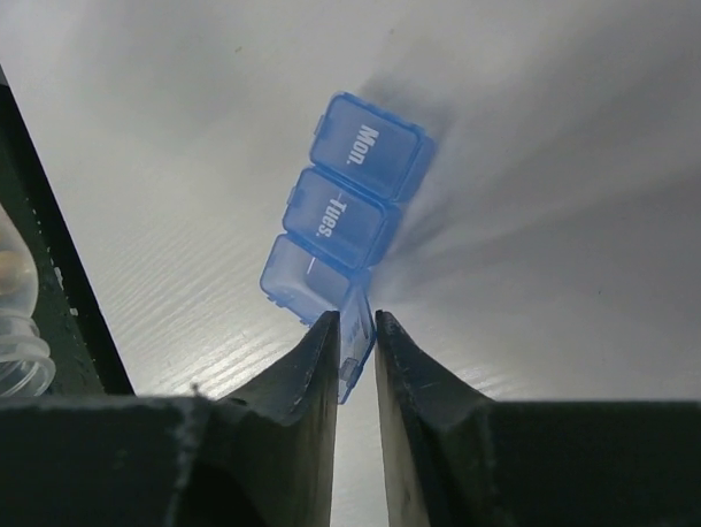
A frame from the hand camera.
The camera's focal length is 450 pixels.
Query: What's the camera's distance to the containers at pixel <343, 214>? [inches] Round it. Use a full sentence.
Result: From where the picture was taken, the containers at pixel <343, 214> is about 6 in away.
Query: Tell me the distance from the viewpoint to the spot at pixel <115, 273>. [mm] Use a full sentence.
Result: Relative to the camera, the spot at pixel <115, 273> sits at a depth of 268 mm.
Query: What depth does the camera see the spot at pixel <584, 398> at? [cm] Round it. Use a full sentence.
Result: The spot at pixel <584, 398> sits 15 cm from the camera.
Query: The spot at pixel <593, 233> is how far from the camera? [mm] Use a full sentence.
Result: The camera is separated from the spot at pixel <593, 233> by 146 mm.
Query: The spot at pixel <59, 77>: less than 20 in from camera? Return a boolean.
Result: true
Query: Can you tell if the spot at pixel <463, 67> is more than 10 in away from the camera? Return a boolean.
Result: false
